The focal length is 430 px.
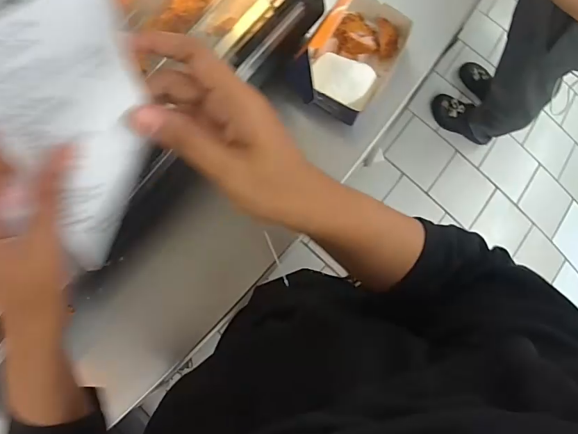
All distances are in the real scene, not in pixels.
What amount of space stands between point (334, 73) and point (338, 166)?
0.450ft

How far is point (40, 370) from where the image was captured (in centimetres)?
23.2

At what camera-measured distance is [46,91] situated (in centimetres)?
17.2

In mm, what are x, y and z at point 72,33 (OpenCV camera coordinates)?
(-93, -81, 159)

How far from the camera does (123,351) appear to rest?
0.651 metres

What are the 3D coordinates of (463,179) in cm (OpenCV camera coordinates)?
(63.0, -11.8, 143.5)

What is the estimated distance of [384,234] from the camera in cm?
29.2

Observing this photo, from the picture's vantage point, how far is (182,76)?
23.0 cm

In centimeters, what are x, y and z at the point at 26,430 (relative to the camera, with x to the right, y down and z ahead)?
(-22.0, 20.0, 29.5)

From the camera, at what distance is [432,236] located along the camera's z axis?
337mm

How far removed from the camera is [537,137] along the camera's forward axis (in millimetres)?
1450

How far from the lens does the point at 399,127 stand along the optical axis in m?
1.455

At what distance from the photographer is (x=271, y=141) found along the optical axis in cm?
23.7
